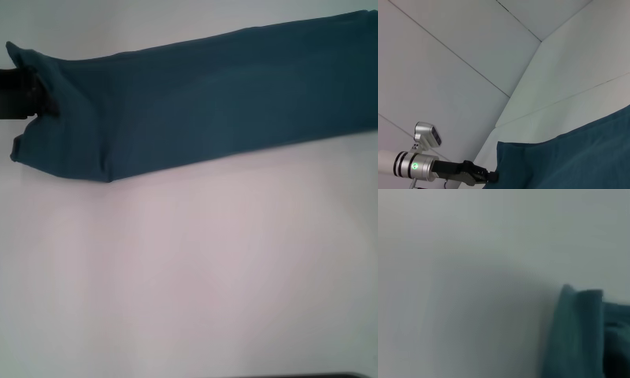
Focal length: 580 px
Operator: Please estimate how far the white tabletop at pixel (393, 337) lies from the spot at pixel (434, 275).
Robot: 30 mm
Operator: Of the spot at pixel (609, 280) and the white tabletop at pixel (393, 337), which sits deeper in the scene?
Robot: the spot at pixel (609, 280)
Operator: Quick sanity check: the spot at pixel (557, 359) more than 310 mm out from the camera? Reply YES or NO.
Robot: NO
Operator: Compute the depth of the spot at pixel (469, 315) in camera coordinates.
Robot: 231 mm
Operator: The spot at pixel (609, 280) is how far from the spot at pixel (521, 230)?
Robot: 51 mm
